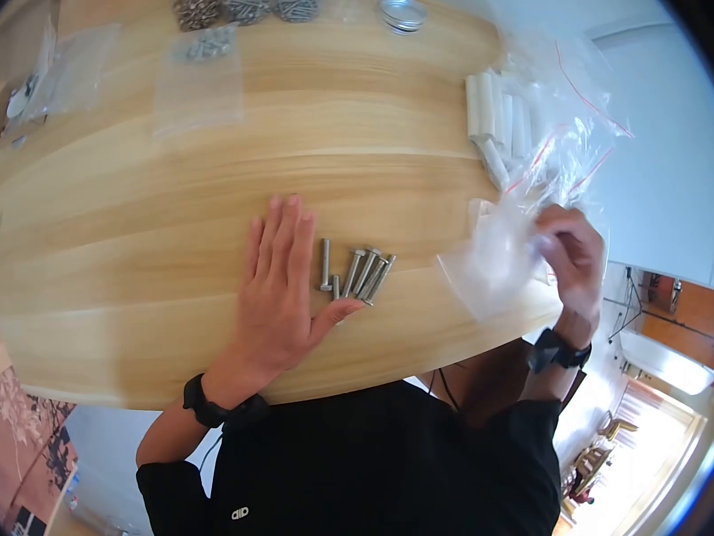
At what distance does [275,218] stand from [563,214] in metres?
0.28

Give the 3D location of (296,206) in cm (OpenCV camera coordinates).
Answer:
(-5.9, -6.1, 26.2)

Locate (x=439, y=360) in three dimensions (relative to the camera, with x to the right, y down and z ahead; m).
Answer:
(0.123, 0.134, 0.375)

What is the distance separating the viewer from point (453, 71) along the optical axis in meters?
0.30

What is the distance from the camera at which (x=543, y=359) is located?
277 mm

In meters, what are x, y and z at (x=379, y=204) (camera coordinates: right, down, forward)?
(0.026, -0.071, 0.303)

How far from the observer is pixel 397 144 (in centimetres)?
29.3

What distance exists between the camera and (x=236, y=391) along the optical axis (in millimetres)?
235

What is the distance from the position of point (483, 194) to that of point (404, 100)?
0.544 feet

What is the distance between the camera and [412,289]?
1.126 feet

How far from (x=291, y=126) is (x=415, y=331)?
29.1 cm

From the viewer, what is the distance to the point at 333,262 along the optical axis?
0.993 ft

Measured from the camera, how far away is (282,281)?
246 mm

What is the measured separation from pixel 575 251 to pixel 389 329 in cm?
24.0

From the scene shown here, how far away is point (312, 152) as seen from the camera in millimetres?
269

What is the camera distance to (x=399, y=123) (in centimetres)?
28.9
